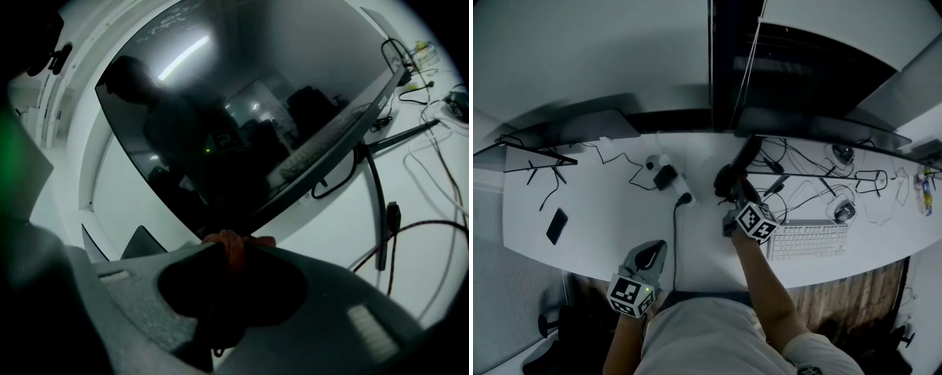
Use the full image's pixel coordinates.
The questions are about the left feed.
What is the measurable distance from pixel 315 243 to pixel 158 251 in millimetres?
486

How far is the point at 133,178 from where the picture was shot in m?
0.536

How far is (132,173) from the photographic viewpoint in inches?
20.86

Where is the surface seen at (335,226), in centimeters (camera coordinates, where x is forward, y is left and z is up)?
(13.0, -15.3, -6.0)

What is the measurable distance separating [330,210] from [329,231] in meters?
0.045

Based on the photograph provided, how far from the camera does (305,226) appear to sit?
18.0 cm

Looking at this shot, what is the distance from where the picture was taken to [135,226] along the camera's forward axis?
0.602 metres

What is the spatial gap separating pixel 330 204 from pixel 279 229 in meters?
0.118

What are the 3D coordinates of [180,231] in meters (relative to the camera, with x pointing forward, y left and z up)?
(0.567, 0.315, -0.253)

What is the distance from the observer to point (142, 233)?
0.331 metres

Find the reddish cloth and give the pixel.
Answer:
(229, 242)

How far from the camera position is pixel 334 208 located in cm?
15.2

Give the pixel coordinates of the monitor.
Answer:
[250, 118]

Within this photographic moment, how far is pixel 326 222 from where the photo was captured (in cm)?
14.9

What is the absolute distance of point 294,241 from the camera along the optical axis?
17.1 cm
